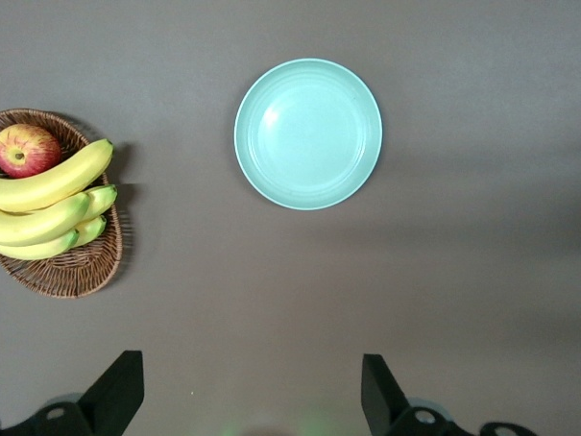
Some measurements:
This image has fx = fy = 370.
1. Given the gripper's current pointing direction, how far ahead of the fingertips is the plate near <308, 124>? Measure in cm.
36.8 centimeters
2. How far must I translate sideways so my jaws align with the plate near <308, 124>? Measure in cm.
right by 5.4 centimeters
